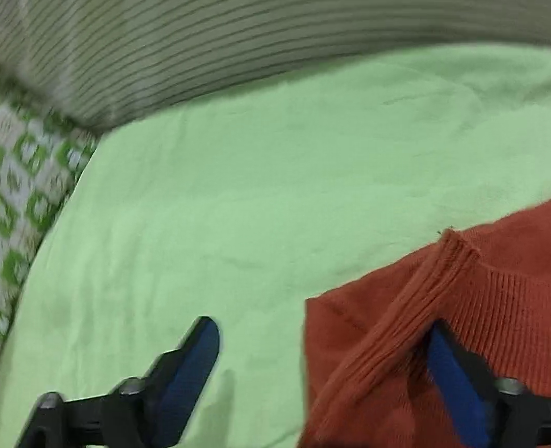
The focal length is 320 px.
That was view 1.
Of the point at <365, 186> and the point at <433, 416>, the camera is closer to the point at <433, 416>.
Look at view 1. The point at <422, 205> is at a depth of 0.156 m.
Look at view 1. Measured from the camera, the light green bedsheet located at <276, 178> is 0.197 m away.
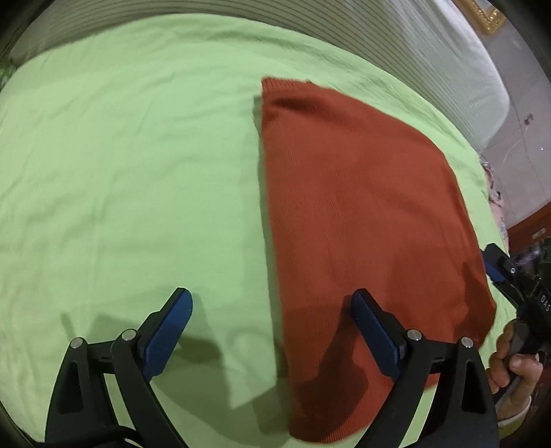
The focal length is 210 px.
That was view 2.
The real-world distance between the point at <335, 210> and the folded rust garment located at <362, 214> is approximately 0.020 m.
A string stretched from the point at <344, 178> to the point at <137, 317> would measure 0.159 m.
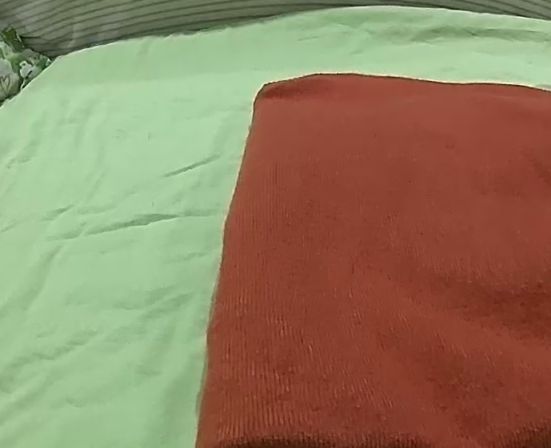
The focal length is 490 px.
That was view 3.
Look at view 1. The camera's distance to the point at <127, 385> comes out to 0.070 m.
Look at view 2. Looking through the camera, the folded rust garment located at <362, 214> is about 0.132 m away.
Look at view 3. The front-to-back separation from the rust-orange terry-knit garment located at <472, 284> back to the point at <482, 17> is 0.280 m.
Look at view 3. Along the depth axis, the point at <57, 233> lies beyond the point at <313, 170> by 0.055 m.
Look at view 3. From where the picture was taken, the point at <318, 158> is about 0.278 m away.
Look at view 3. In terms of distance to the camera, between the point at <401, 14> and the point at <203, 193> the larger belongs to the point at <401, 14>.
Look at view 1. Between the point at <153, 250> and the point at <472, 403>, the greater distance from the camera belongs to the point at <153, 250>.
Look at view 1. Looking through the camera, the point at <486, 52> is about 0.151 m away.
